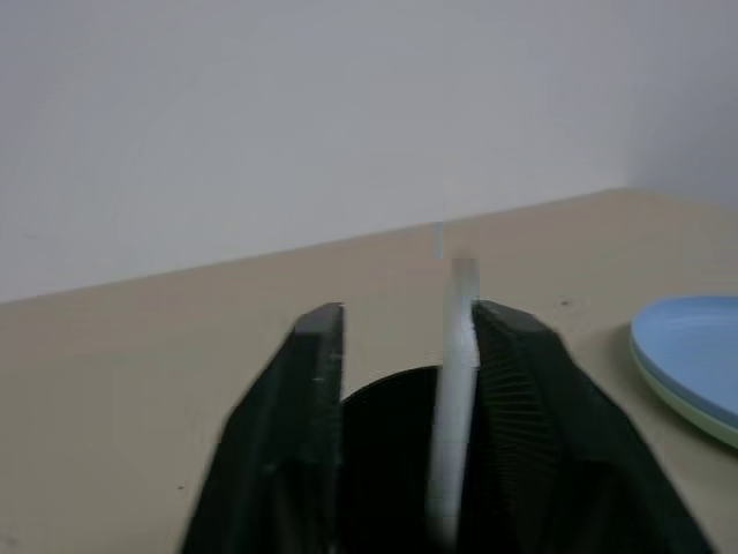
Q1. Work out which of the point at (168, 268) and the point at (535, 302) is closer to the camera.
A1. the point at (535, 302)

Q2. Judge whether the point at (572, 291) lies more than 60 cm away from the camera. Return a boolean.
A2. false

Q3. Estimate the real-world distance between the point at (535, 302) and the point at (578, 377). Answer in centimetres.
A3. 37.7 cm

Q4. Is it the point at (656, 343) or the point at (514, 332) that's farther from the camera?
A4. the point at (656, 343)

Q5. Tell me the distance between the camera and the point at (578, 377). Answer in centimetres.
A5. 6.9 cm

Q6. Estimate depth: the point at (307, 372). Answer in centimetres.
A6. 7.1 cm

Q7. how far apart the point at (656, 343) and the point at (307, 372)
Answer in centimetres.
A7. 32.9 cm

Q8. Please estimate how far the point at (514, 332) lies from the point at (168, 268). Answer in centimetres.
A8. 56.7 cm

